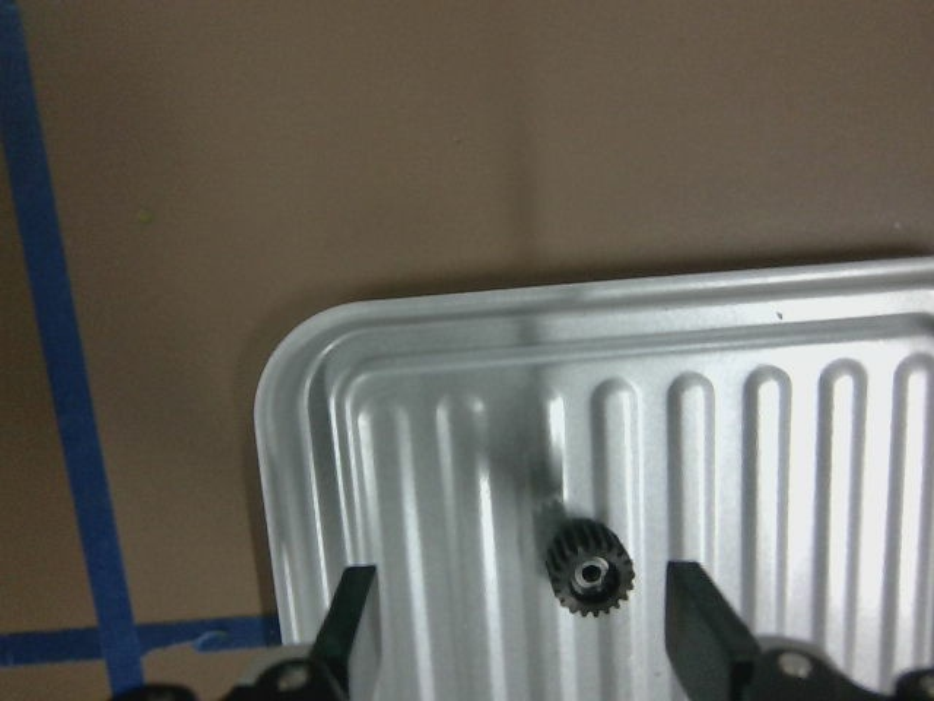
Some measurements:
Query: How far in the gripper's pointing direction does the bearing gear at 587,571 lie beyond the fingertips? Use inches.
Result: 0.6 in
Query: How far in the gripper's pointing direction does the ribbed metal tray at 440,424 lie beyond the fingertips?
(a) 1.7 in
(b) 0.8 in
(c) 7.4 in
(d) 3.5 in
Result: (b) 0.8 in
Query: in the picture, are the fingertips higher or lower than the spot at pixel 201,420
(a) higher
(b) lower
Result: (b) lower
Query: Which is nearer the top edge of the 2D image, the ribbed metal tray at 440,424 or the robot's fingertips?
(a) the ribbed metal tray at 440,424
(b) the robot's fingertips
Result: (a) the ribbed metal tray at 440,424
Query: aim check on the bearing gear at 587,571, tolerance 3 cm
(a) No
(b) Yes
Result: (b) Yes
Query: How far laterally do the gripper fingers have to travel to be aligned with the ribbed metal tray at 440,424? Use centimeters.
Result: left 2.0 cm
